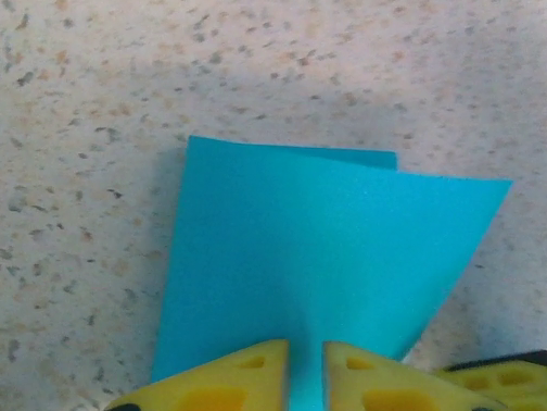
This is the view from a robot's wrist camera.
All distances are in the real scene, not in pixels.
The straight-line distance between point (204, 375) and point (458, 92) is fifteen centimetres.
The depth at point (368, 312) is twelve centimetres.
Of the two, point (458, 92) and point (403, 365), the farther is point (458, 92).
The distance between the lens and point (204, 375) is seven centimetres.
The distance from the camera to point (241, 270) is eleven centimetres.
